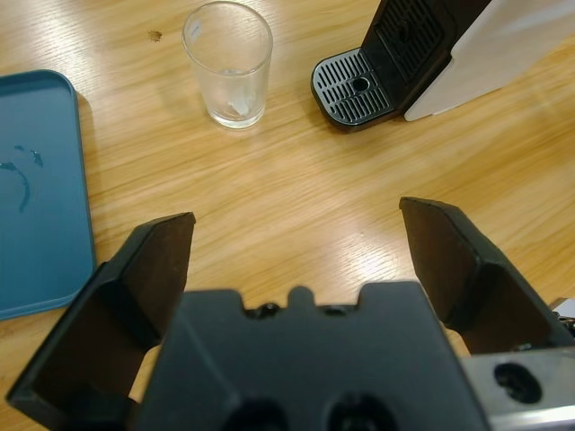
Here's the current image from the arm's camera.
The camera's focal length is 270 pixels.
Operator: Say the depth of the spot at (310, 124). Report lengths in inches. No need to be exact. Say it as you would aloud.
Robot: twelve inches
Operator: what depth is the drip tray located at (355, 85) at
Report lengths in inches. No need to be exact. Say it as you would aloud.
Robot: twelve inches
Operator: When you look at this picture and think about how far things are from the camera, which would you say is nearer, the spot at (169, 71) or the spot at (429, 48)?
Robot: the spot at (429, 48)
